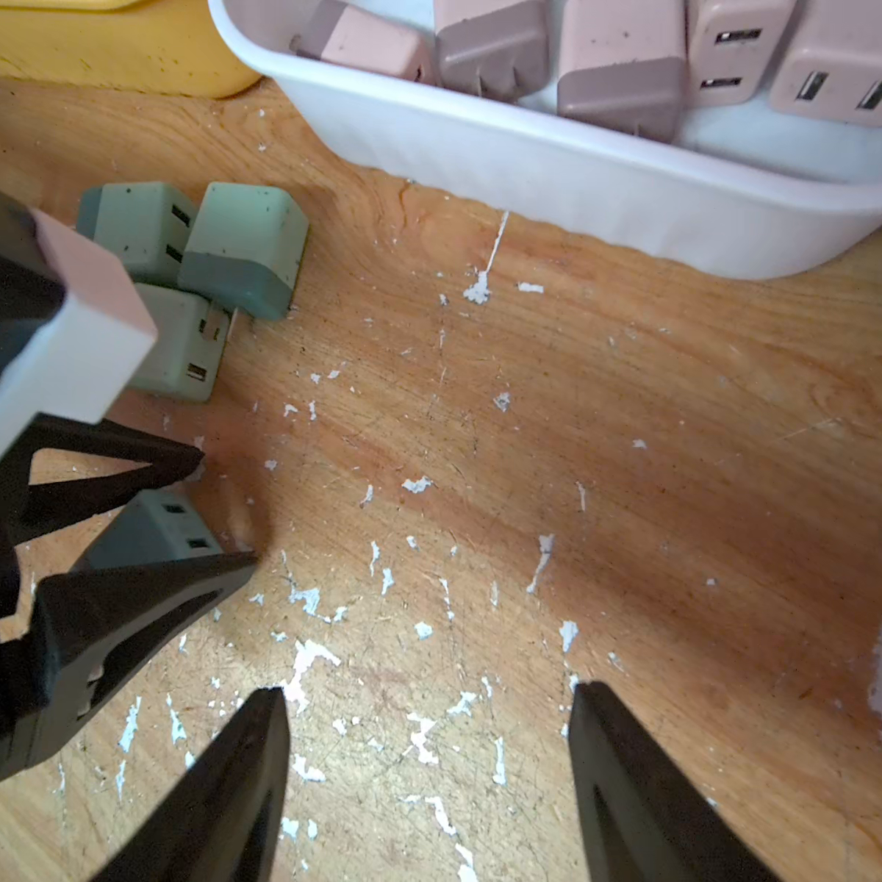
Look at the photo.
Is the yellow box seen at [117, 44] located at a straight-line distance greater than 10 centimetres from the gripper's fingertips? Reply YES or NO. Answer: YES
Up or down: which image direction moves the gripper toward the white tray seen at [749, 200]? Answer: up
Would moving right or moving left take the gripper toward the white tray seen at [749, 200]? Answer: right
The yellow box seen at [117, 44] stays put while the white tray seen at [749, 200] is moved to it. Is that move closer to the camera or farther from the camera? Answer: farther
